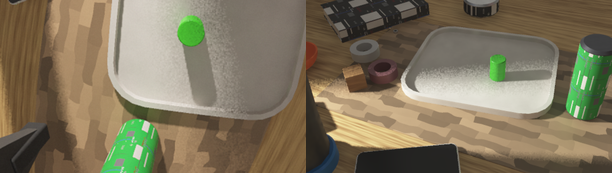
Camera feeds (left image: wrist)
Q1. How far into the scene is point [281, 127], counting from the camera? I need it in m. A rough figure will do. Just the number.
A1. 0.37

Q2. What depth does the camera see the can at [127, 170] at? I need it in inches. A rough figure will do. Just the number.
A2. 11

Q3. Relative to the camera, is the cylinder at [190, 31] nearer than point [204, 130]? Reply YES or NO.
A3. YES

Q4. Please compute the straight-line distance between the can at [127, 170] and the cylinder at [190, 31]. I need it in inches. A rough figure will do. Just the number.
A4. 6

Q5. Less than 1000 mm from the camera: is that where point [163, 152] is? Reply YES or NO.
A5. YES

